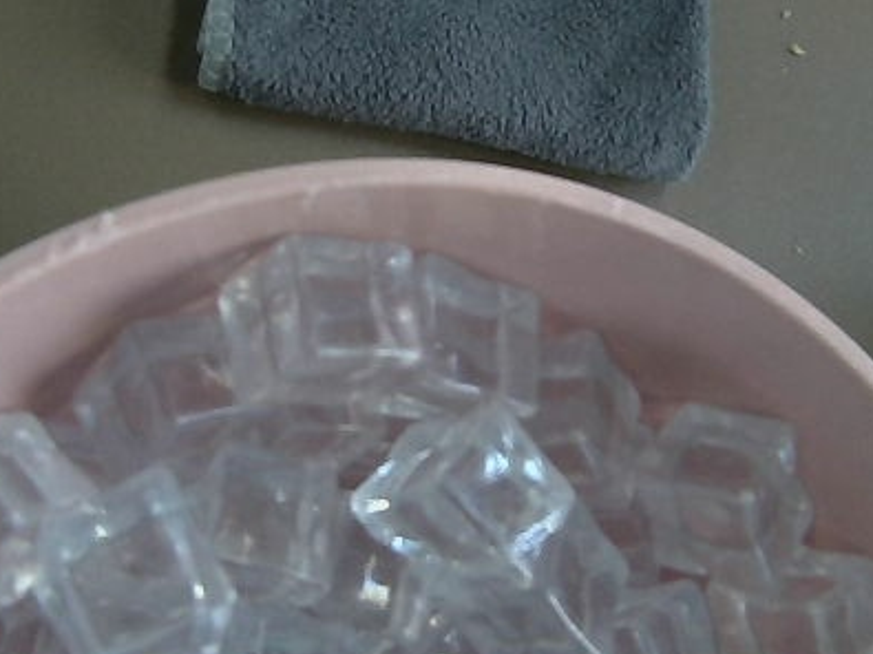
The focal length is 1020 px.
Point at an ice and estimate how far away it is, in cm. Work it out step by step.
Position in the image: (133, 588)
Edges: (57, 626), (213, 554)
Size in pixels = sqrt((213 - 57)**2 + (626 - 554)**2) = 172 px
Real size ~ 2.3 cm
Distance = focal length * real size / size in pixels = 1020 * 2.3 / 172 = 13.6 cm
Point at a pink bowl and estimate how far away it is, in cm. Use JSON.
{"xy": [703, 328], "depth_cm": 16.4}
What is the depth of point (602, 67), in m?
0.245
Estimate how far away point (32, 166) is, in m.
0.213
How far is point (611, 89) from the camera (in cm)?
24.4
